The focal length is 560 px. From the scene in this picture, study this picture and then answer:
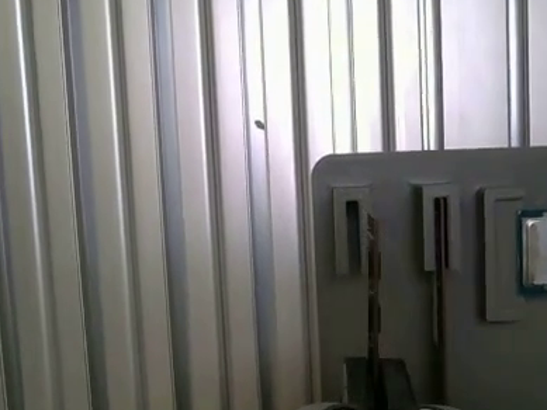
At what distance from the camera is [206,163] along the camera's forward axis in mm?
255

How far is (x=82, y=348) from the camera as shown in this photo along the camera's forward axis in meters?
0.264

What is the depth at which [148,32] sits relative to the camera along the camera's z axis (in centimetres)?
25.4

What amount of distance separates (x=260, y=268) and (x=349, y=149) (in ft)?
0.221

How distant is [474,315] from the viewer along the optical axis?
23.7cm

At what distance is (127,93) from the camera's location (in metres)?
0.257

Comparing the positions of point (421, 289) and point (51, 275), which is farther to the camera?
point (51, 275)

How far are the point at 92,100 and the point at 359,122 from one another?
0.392 feet

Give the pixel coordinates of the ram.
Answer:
(371,296)

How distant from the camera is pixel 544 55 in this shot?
0.776 feet

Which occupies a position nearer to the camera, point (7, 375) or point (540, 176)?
point (540, 176)

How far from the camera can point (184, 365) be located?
0.260 meters

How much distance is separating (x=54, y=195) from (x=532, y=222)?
21.0 centimetres

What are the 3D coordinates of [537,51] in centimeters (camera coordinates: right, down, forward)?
(11.7, -6.8, 23.7)

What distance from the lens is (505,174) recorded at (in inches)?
9.11

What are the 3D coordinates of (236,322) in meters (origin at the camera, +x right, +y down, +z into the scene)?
(-0.016, 0.054, 0.257)

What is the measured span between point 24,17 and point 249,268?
0.149m

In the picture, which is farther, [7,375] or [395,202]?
[7,375]
